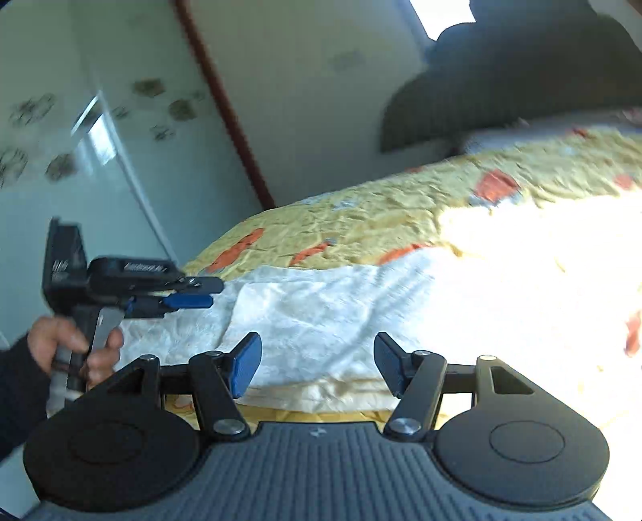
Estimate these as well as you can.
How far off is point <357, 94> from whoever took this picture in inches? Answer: 51.8
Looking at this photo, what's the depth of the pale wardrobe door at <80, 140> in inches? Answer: 29.0
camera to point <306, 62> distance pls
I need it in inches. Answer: 51.7
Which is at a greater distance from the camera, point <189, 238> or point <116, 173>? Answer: point <189, 238>
